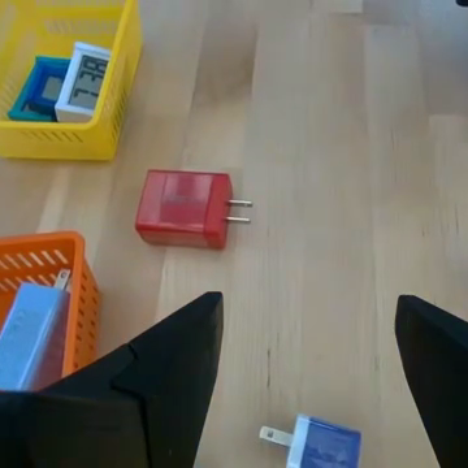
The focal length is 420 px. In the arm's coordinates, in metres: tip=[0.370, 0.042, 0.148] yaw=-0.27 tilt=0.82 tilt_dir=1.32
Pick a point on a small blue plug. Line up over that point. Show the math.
Small blue plug: at (317, 443)
Where the gripper would land: (291, 391)
Offset right in the picture: about 0.012 m
Offset up in the picture: about -0.029 m
Picture right, in the arm's axes = (cos(yaw), sin(yaw)) = (cos(-0.27), sin(-0.27)) = (0.964, -0.267)
Picture up, in the arm's axes = (-sin(yaw), cos(yaw)) = (0.267, 0.964)
Move = offset right * picture right + offset up * picture up = 0.012 * (0.964, -0.267) + (-0.029) * (0.267, 0.964) = (0.004, -0.031) m
Target = tip + move = (0.370, 0.042) + (0.004, -0.031) = (0.374, 0.011) m
Length of the move = sqrt(0.004^2 + (-0.031)^2) = 0.031 m
Already lined up (within 0.02 m)? 0.031 >= 0.02, so no
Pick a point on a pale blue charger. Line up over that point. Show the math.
Pale blue charger: at (22, 337)
Where the gripper would land: (291, 391)
Offset right in the picture: about -0.139 m
Offset up in the picture: about 0.020 m
Picture right, in the arm's axes = (cos(yaw), sin(yaw)) = (cos(-0.27), sin(-0.27)) = (0.964, -0.267)
Picture up, in the arm's axes = (-sin(yaw), cos(yaw)) = (0.267, 0.964)
Move = offset right * picture right + offset up * picture up = -0.139 * (0.964, -0.267) + 0.020 * (0.267, 0.964) = (-0.129, 0.056) m
Target = tip + move = (0.370, 0.042) + (-0.129, 0.056) = (0.241, 0.098) m
Length of the move = sqrt((-0.129)^2 + 0.056^2) = 0.141 m
Already lined up (within 0.02 m)? 0.141 >= 0.02, so no
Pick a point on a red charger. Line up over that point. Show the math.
Red charger: at (183, 206)
Where the gripper would land: (291, 391)
Offset right in the picture: about -0.068 m
Offset up in the picture: about 0.109 m
Picture right, in the arm's axes = (cos(yaw), sin(yaw)) = (cos(-0.27), sin(-0.27)) = (0.964, -0.267)
Picture up, in the arm's axes = (-sin(yaw), cos(yaw)) = (0.267, 0.964)
Move = offset right * picture right + offset up * picture up = -0.068 * (0.964, -0.267) + 0.109 * (0.267, 0.964) = (-0.036, 0.123) m
Target = tip + move = (0.370, 0.042) + (-0.036, 0.123) = (0.334, 0.165) m
Length of the move = sqrt((-0.036)^2 + 0.123^2) = 0.128 m
Already lined up (within 0.02 m)? 0.128 >= 0.02, so no
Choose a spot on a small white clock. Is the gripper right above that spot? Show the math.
Small white clock: at (86, 81)
Where the gripper would land: (291, 391)
Offset right in the picture: about -0.146 m
Offset up in the picture: about 0.209 m
Picture right, in the arm's axes = (cos(yaw), sin(yaw)) = (cos(-0.27), sin(-0.27)) = (0.964, -0.267)
Picture up, in the arm's axes = (-sin(yaw), cos(yaw)) = (0.267, 0.964)
Move = offset right * picture right + offset up * picture up = -0.146 * (0.964, -0.267) + 0.209 * (0.267, 0.964) = (-0.085, 0.240) m
Target = tip + move = (0.370, 0.042) + (-0.085, 0.240) = (0.285, 0.282) m
Length of the move = sqrt((-0.085)^2 + 0.240^2) = 0.255 m
Lined up (within 0.02 m)? 0.255 >= 0.02, so no
